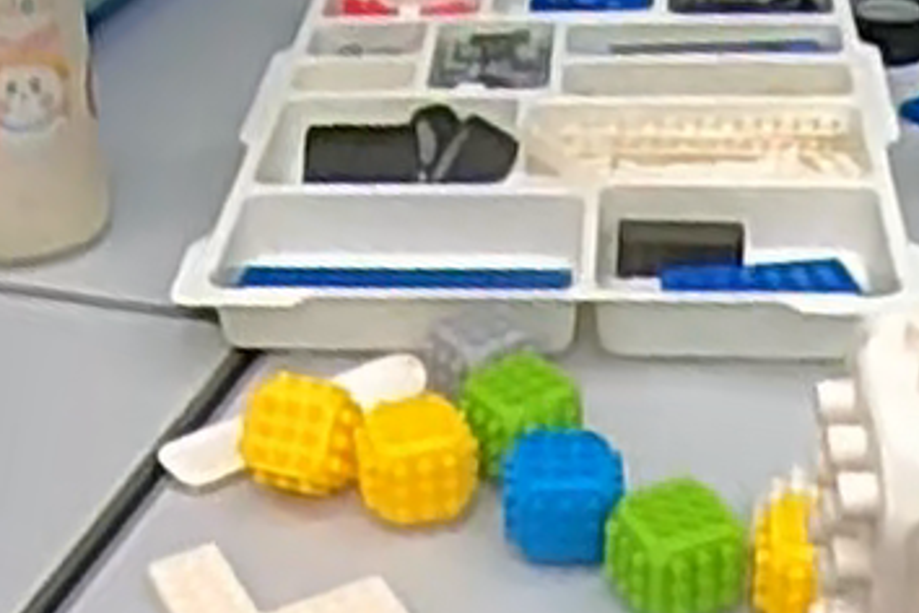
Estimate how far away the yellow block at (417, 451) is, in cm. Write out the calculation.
Endpoints: (428, 390), (428, 529)
Actual size ≈ 4.5 cm
Size in pixels = 529 − 390 = 139 px
Focal length ≈ 1900 px
Depth = focal length × actual size ÷ size in pixels = 1900 × 4.5 ÷ 139 = 61.5 cm
